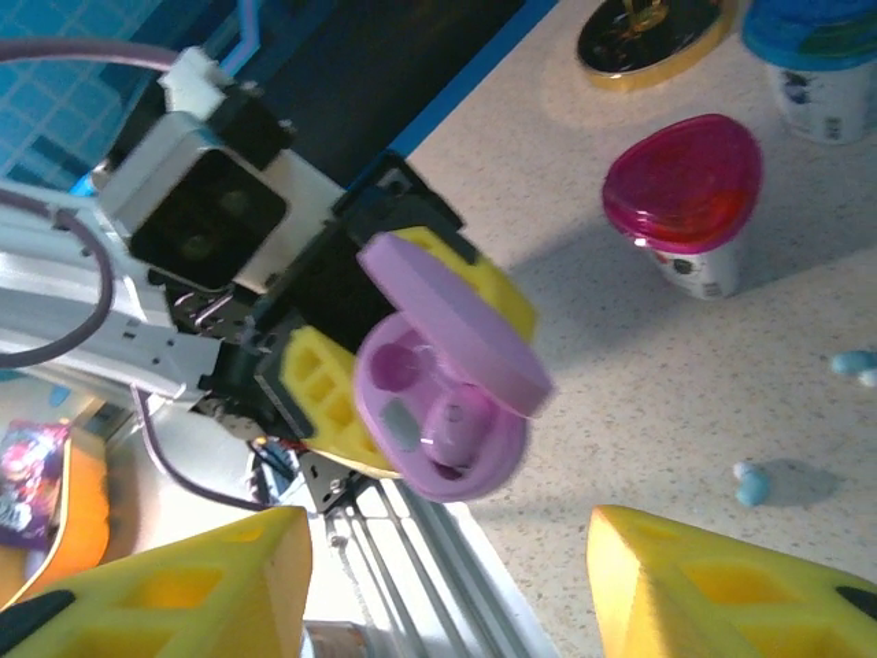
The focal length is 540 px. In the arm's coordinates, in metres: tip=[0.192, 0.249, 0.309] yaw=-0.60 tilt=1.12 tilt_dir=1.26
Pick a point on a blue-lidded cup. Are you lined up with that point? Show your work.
Blue-lidded cup: pixel (817, 44)
Spot straight below the gripper: (717, 637)
Offset right in the picture ≈ 0.155 m
Offset up in the picture ≈ 0.310 m
Picture right, in the arm's axes = (cos(yaw), sin(yaw)) = (cos(-0.60), sin(-0.60)) = (0.825, -0.565)
Picture up, in the arm's axes = (-sin(yaw), cos(yaw)) = (0.565, 0.825)
Move = offset right × picture right + offset up × picture up = 0.155 × (0.825, -0.565) + 0.310 × (0.565, 0.825) = (0.303, 0.168) m
New position = tip + move = (0.192, 0.249) + (0.303, 0.168) = (0.495, 0.417) m
Length of the move = √(0.303² + 0.168²) = 0.346 m
Lined up (within 0.02 m)? 0.346 ≥ 0.02, so no
